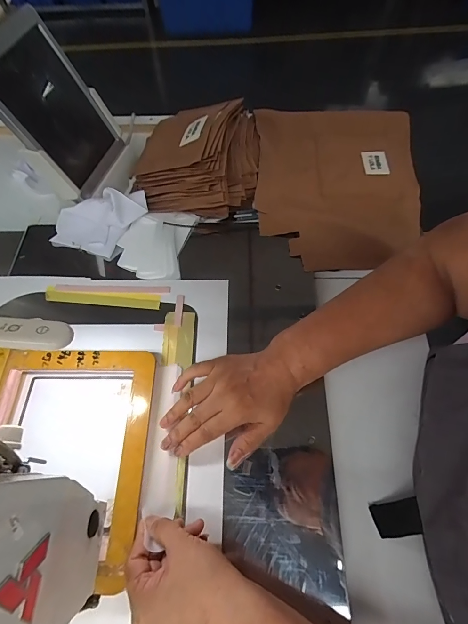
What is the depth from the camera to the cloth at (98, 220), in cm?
50.6
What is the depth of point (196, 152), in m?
0.520
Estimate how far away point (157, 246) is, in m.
0.496
